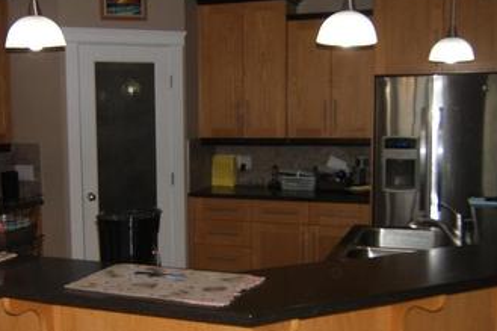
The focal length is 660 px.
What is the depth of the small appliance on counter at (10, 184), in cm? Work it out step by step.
Opposite edges: (8, 170), (11, 202)
Real span ≈ 24.1 cm
Apparent span = √((11 - 8)² + (202 - 170)²) = 32 px
Distance = focal length · real span / apparent span = 660 · 24.1 / 32 = 497.1 cm
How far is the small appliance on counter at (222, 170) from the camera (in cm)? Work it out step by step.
Opposite edges: (224, 153), (224, 188)
Real span ≈ 29.7 cm
Apparent span = 188 - 153 = 35 px
Distance = focal length · real span / apparent span = 660 · 29.7 / 35 = 560.1 cm
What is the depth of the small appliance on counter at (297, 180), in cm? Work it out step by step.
Opposite edges: (278, 181), (316, 182)
Real span ≈ 30.6 cm
Apparent span = √((316 - 278)² + (182 - 181)²) = 38 px
Distance = focal length · real span / apparent span = 660 · 30.6 / 38 = 531.5 cm
